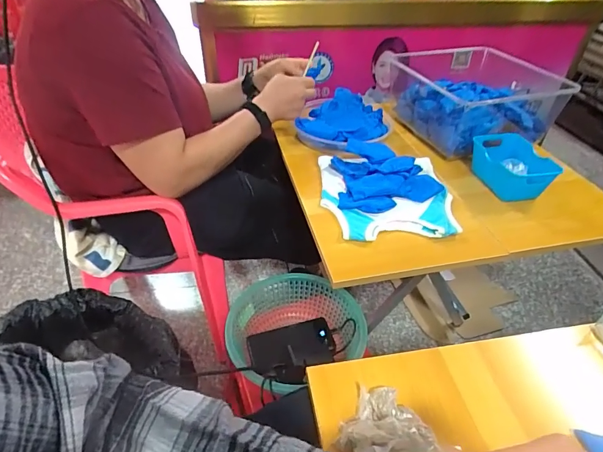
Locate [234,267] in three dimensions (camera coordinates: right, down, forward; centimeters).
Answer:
(-22.3, 13.9, 130.2)

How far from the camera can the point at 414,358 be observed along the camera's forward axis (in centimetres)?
47.5

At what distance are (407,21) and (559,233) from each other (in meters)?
0.772

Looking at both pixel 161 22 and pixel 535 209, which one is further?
pixel 161 22

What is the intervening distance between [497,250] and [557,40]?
3.213 feet

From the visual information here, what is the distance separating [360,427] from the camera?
0.389m

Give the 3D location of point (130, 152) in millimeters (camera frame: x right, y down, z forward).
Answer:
(-292, -126, 669)

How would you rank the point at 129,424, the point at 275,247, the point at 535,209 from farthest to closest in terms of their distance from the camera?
the point at 275,247 > the point at 535,209 > the point at 129,424

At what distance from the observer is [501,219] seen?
0.689 m

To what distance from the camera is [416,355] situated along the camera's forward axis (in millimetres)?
477

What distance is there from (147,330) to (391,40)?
990mm

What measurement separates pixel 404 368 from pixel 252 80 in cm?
69.1

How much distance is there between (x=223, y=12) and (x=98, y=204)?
62.5 cm

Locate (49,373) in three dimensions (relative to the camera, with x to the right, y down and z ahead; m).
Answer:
(-0.171, 0.100, 0.266)

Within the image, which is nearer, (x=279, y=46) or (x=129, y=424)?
(x=129, y=424)

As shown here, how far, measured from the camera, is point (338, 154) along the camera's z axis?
828mm

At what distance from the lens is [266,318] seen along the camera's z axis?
0.798 meters

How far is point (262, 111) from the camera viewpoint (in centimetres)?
78.7

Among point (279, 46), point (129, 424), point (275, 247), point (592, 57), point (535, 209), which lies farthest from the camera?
point (592, 57)

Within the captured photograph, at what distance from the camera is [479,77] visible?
115.2 cm

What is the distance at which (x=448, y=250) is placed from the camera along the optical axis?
24.97 inches

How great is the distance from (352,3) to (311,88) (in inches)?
16.28
